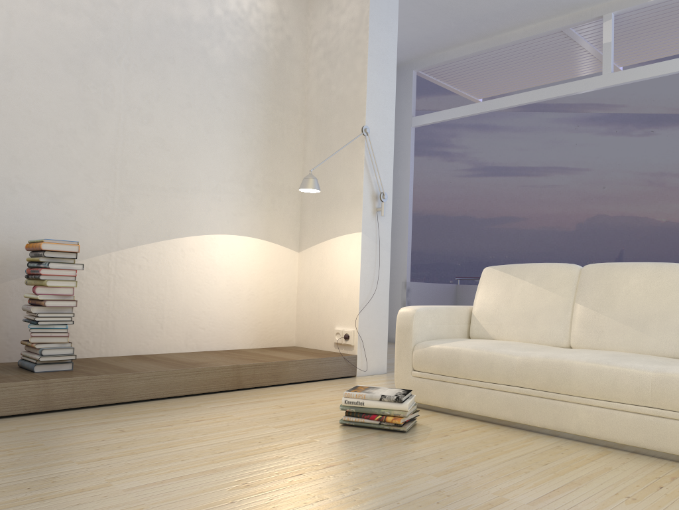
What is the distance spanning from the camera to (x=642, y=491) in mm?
2020

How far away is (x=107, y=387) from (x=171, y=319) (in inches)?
42.3

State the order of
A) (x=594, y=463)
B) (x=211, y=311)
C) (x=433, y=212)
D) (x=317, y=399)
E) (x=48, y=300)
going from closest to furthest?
(x=594, y=463) → (x=48, y=300) → (x=317, y=399) → (x=211, y=311) → (x=433, y=212)

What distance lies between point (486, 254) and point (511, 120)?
8.21 ft

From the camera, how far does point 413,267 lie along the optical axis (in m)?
10.7

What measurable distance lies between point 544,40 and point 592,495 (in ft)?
18.9

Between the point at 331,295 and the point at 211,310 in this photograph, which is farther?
the point at 331,295

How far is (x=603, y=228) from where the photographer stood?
34.5ft

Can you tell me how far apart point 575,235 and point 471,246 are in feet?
6.04

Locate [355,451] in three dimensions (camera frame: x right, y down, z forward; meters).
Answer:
(0.07, 0.79, 2.38)

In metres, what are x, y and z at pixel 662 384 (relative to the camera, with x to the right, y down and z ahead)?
(1.34, 0.54, 2.43)

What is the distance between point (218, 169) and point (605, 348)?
2875 millimetres

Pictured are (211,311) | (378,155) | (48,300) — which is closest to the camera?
(48,300)

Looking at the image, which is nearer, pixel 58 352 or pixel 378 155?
pixel 58 352

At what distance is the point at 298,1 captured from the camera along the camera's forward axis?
4981mm

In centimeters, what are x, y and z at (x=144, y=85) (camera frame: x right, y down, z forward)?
(-132, -114, 398)

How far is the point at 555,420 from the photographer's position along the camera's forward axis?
8.99 ft

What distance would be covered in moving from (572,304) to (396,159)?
457 centimetres

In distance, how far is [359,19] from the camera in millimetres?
4629

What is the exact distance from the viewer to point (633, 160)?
10547mm

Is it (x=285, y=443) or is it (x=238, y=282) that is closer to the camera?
(x=285, y=443)

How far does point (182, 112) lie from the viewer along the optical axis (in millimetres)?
4182

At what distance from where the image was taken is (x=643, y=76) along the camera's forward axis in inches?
219
